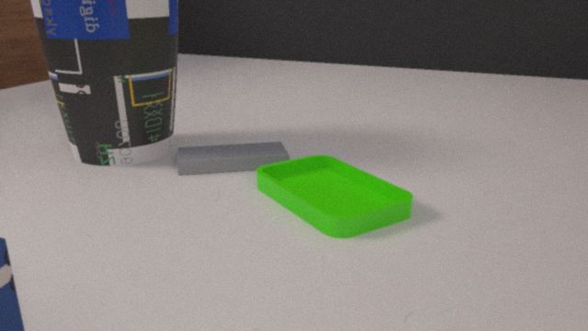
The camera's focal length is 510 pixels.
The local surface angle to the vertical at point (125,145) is 9 deg.
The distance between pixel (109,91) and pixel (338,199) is 168 millimeters.
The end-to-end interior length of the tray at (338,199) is 85 millimeters.
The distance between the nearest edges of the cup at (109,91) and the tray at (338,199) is 91 millimeters.
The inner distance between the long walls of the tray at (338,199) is 51 millimeters.
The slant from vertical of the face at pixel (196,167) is 0 deg.
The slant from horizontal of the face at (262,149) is 0 deg.
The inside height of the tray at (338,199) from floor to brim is 8 millimeters.
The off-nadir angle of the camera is 70 deg.
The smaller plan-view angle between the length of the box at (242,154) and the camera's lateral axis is 11 deg.
